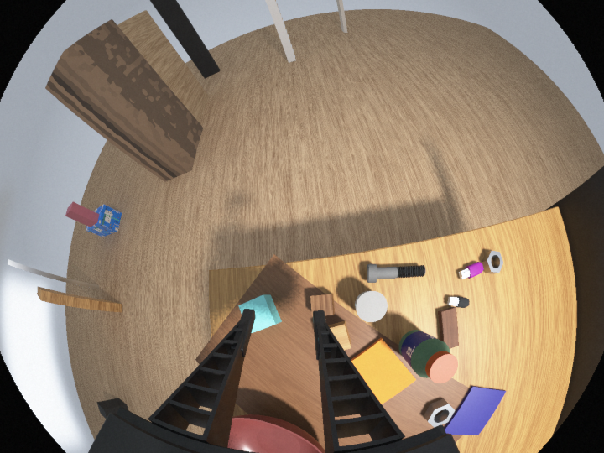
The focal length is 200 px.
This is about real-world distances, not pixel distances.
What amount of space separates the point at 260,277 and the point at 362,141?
1034mm

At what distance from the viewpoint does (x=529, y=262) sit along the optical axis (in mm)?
187

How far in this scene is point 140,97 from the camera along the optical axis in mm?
788

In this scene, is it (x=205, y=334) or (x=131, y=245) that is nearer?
(x=205, y=334)

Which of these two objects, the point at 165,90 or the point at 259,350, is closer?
the point at 259,350

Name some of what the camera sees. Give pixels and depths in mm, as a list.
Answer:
- bolt (393, 272): 238 mm
- bottle (428, 356): 140 mm
- block (341, 334): 218 mm
- tile (382, 371): 206 mm
- cylinder (371, 306): 203 mm
- cube (323, 304): 240 mm

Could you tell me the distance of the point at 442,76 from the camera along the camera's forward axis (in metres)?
1.119

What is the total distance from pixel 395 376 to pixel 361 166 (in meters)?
0.980

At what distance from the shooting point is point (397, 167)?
0.961 metres

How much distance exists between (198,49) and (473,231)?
114.98 inches

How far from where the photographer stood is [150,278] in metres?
1.125

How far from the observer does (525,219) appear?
210mm

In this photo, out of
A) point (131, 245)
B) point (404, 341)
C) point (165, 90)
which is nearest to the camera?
point (404, 341)

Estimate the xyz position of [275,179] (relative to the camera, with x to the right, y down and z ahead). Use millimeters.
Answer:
(-148, -265, 1110)

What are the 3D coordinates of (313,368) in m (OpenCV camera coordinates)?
(0.016, 0.199, 0.237)

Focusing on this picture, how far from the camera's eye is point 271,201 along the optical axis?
42.03 inches

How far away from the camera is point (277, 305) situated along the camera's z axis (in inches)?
10.98

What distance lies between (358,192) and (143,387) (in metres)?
2.076
